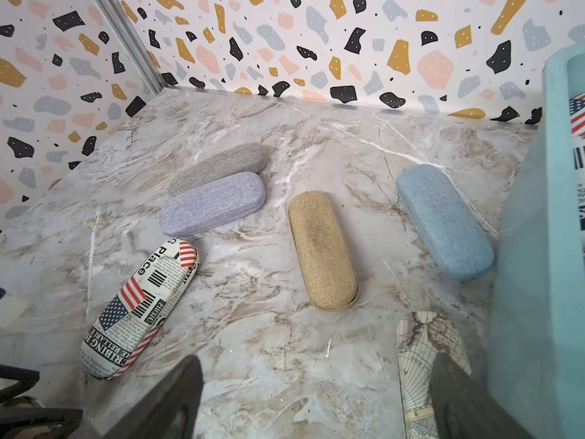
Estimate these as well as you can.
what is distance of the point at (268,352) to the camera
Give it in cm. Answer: Depth: 30.1 centimetres.
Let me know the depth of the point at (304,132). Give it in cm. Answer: Roughly 50.6 centimetres.
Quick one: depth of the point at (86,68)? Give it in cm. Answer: 63.9 centimetres from the camera.
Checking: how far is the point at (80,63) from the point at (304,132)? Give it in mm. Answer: roughly 528 millimetres
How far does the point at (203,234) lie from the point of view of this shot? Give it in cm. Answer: Around 41.8 centimetres.
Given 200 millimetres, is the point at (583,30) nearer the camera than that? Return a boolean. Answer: False
